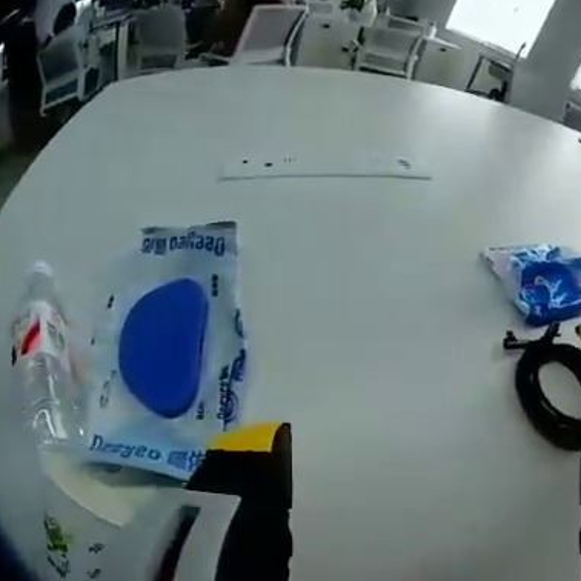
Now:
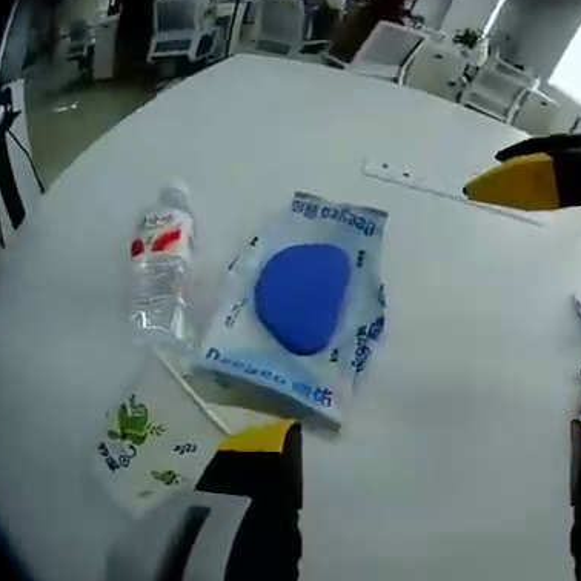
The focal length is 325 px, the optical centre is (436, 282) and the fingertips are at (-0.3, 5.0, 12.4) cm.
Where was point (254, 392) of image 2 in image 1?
[137, 473]
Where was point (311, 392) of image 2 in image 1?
[187, 458]
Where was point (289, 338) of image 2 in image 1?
[158, 403]
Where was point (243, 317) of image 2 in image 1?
[115, 392]
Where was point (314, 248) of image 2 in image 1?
[167, 288]
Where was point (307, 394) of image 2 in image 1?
[183, 462]
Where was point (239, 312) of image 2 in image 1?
[110, 388]
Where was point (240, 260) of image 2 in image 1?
[100, 330]
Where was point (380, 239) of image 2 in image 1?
[234, 254]
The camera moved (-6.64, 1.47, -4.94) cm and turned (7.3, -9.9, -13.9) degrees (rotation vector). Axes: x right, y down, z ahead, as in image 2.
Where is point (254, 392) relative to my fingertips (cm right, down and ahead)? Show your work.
Same point in image 1: (137, 473)
Lens distortion: too large to triangulate
Depth by eye ≈ 18.1 cm
Right of the camera ≈ -12.0 cm
Down from the camera ≈ 7.3 cm
From the fingertips = (right, down, depth) - fingertips = (-12.0, 7.3, 18.1) - (-0.3, 5.0, 12.4) = (-11.7, 2.3, 5.7) cm
Between the fingers? no
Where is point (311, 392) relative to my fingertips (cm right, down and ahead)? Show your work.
Same point in image 1: (187, 458)
Lens distortion: too large to triangulate
Depth by eye ≈ 19.0 cm
Right of the camera ≈ -8.1 cm
Down from the camera ≈ 7.1 cm
From the fingertips = (right, down, depth) - fingertips = (-8.1, 7.1, 19.0) - (-0.3, 5.0, 12.4) = (-7.8, 2.1, 6.6) cm
Between the fingers? no
